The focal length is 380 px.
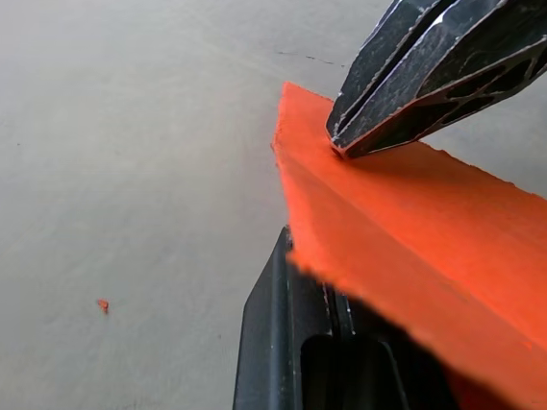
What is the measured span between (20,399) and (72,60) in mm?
111

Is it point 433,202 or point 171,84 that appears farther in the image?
point 171,84

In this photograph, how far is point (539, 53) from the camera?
6.8cm

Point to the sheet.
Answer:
[430, 252]

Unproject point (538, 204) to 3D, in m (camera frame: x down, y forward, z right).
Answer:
(0.000, 0.103, 0.075)

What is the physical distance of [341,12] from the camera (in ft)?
0.517

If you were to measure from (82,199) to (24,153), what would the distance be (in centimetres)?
2.7

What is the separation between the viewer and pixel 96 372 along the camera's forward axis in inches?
3.50

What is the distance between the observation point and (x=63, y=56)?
0.140 meters

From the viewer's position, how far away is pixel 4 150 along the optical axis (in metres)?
0.119

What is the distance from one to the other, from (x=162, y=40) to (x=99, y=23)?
0.090 ft

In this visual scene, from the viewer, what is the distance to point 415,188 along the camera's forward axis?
95 millimetres

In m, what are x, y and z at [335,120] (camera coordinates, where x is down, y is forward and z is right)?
(-0.020, 0.089, 0.015)

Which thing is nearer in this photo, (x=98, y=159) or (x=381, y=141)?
(x=381, y=141)

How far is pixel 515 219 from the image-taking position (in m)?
0.096

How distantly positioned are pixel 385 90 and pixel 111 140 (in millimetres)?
87

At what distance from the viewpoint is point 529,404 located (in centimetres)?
6.9

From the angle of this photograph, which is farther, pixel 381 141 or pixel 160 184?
pixel 160 184
